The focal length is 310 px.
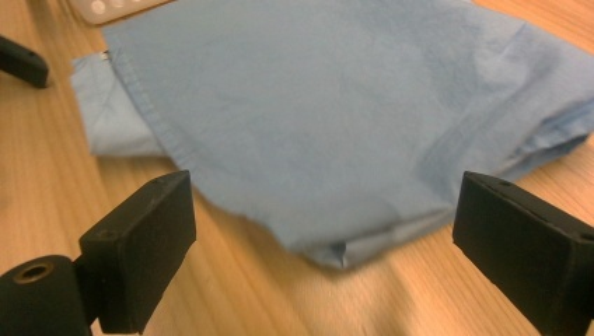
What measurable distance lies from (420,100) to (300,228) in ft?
0.313

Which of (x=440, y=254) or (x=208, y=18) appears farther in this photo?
(x=208, y=18)

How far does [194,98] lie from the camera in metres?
0.174

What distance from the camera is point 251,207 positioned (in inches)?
5.53

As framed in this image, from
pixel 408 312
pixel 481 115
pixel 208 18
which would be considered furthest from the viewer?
pixel 208 18

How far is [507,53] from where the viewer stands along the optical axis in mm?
158

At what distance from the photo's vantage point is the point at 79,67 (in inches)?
6.50

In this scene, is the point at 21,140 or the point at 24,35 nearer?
the point at 21,140

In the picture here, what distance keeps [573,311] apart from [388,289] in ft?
0.250

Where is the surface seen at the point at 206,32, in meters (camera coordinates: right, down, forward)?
(-0.063, -0.095, 0.213)

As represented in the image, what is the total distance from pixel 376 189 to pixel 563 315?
0.085m

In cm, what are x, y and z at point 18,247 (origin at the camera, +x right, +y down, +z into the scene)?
(-13.2, 3.8, 14.4)

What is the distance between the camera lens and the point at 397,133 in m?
0.156

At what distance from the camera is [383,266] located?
0.448ft

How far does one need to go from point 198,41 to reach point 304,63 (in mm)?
77

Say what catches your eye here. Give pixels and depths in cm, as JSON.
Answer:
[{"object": "blue cloth", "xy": [336, 119], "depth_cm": 16.6}]

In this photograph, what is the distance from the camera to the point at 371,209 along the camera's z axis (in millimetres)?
136

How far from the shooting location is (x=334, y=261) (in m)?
0.129
